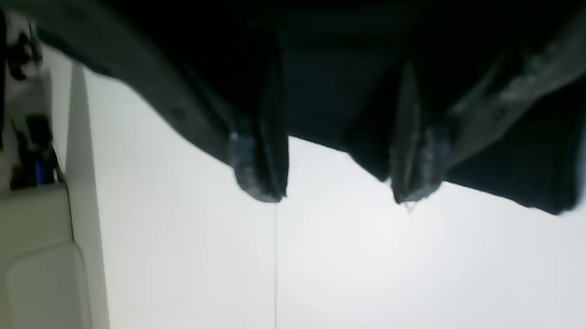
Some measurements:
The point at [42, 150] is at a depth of 90.1cm.
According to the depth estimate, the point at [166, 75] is 6.8cm from the camera.
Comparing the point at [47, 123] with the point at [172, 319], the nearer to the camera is the point at [172, 319].
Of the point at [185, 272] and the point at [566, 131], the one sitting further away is the point at [185, 272].
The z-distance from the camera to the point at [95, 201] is 66.8cm.
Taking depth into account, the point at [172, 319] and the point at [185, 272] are 8.0cm apart.
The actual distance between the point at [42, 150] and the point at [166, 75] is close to 96.0cm.
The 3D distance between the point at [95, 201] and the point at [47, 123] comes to 29.2cm.
